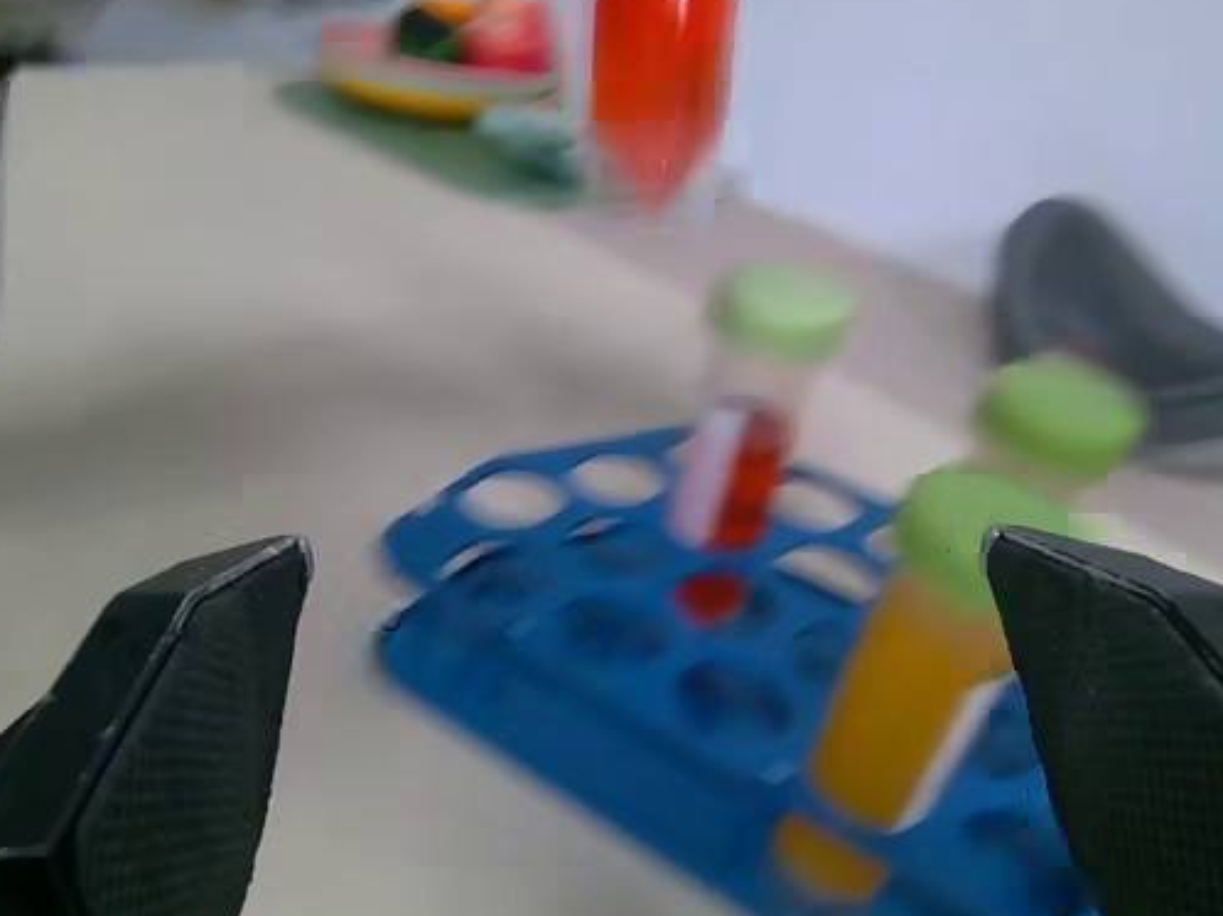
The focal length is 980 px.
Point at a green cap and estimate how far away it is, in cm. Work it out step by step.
Location: (772, 310)
Endpoints: (714, 294), (848, 328)
Size in the image = sqrt((848 - 714)^2 + (328 - 294)^2) = 138 px
True size ≈ 3.4 cm
Depth = focal length * true size / size in the image = 980 * 3.4 / 138 = 24.1 cm
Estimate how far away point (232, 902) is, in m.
0.08
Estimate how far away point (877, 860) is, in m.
0.21
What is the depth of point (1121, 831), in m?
0.08
